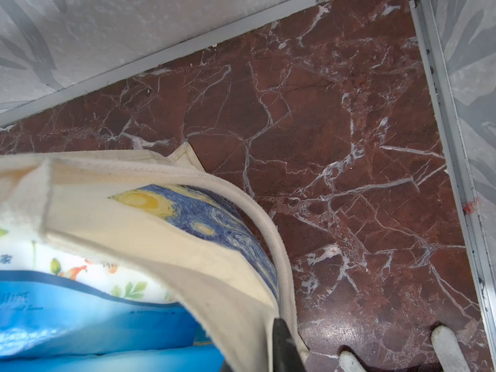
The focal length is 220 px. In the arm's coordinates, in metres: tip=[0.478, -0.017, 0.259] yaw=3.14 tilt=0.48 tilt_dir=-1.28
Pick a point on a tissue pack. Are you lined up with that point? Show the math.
Tissue pack: at (51, 311)
Spot straight below the gripper: (261, 328)
Error right in the image ≈ -0.120 m
Error up in the image ≈ -0.008 m (as if seen from straight overhead; perspective puts the point's pixel above the landing spot)
Image right, in the arm's axes = (cos(yaw), sin(yaw)) = (cos(3.14), sin(3.14)) = (-1.000, 0.002)
Image up, in the arm's axes = (-sin(yaw), cos(yaw)) = (-0.002, -1.000)
Move = error right × image right + error up × image up = -0.120 × (-1.000, 0.002) + (-0.008) × (-0.002, -1.000) = (0.120, 0.008) m
Goal = tip + move = (0.478, -0.017) + (0.120, 0.008) = (0.598, -0.009) m
Length of the move = √(0.120² + 0.008²) = 0.120 m
Lined up (within 0.02 m)? 0.120 ≥ 0.02, so no
